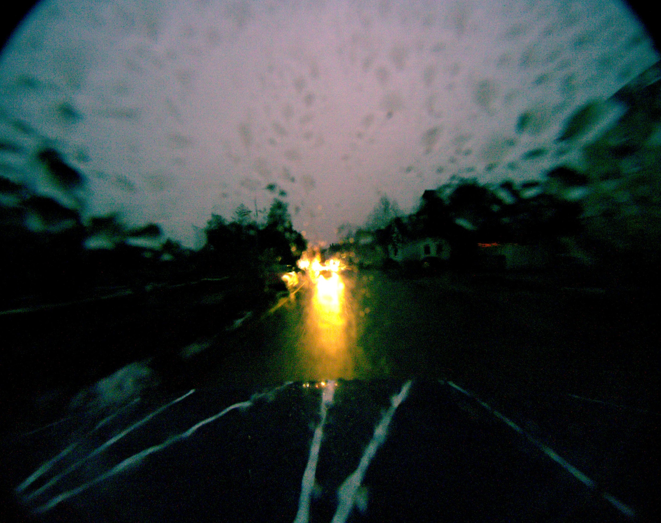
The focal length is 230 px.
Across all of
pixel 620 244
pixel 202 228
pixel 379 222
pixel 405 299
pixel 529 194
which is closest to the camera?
pixel 405 299

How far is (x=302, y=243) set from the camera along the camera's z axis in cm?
4590

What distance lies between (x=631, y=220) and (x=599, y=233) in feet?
4.28

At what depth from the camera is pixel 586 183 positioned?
1359 cm

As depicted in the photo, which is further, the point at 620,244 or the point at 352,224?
the point at 352,224

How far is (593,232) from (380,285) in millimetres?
12405

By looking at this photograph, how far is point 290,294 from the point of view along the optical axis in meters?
12.5

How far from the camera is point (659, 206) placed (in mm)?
10661

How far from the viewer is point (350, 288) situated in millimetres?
14895

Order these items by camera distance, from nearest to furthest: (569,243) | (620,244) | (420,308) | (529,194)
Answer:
(420,308) < (620,244) < (569,243) < (529,194)

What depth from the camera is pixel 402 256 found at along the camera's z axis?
43.5m

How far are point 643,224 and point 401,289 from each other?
11701 millimetres

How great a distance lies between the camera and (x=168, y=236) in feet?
161

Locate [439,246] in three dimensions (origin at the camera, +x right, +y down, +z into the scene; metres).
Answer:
(14.32, -2.32, 31.00)

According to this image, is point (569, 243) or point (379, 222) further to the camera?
point (379, 222)

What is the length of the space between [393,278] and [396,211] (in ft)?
48.6

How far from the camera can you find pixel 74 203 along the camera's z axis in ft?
22.1

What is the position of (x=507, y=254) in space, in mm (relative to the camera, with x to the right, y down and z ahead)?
(14368, -753, 18993)

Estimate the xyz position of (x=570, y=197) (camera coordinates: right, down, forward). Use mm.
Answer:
(20598, -5725, 20044)

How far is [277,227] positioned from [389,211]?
2067 centimetres

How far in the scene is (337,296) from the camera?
36.6 feet

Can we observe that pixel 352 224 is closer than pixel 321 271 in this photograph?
No

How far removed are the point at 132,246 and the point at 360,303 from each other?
688 inches
